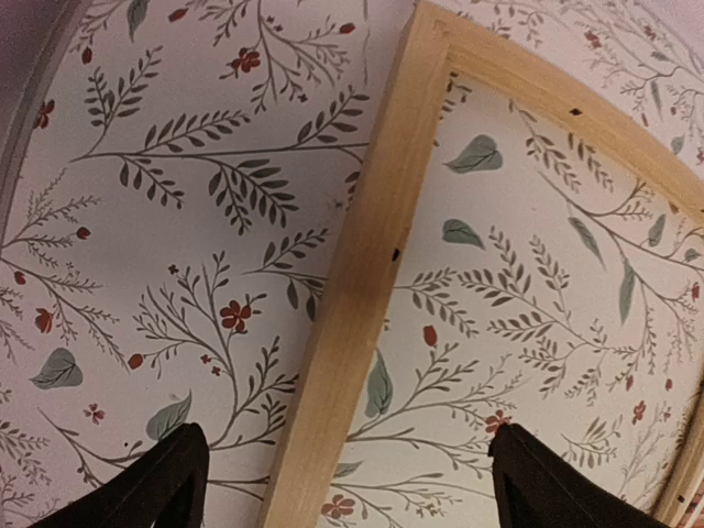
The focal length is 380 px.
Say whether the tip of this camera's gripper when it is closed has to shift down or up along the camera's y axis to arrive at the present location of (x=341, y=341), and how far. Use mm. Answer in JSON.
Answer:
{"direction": "up", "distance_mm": 19}

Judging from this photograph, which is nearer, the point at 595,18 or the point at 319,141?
the point at 319,141

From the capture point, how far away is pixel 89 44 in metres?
0.137

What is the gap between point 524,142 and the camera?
0.173 meters

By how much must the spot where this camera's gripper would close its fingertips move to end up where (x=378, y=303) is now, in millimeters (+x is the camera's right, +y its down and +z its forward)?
(12, -34, 53)

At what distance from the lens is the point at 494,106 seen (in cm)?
17.0

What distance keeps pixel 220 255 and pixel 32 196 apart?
10.3 centimetres

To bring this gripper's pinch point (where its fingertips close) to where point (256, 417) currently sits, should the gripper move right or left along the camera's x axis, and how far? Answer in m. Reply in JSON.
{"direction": "left", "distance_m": 0.041}

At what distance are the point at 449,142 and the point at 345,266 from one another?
0.078m

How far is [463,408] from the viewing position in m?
0.167

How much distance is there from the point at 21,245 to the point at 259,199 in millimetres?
122

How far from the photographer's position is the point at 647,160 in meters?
0.178

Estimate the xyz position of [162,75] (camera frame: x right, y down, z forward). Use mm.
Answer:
(-86, -84, 144)

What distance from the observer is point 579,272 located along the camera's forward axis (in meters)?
0.179

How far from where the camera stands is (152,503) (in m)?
0.062

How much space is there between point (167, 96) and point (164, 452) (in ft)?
0.472

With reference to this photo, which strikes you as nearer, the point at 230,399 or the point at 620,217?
the point at 230,399

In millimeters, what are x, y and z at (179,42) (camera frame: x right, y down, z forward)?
(-80, -103, 145)

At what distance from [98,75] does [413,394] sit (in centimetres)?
21.4

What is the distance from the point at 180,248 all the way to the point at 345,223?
7.0 centimetres

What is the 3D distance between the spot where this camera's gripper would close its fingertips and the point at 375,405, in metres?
0.068

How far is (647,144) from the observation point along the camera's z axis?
0.559ft

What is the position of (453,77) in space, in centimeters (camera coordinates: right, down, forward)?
(5.2, -9.0, 16.7)

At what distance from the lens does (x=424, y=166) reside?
14.4 cm

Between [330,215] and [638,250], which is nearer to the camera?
[330,215]
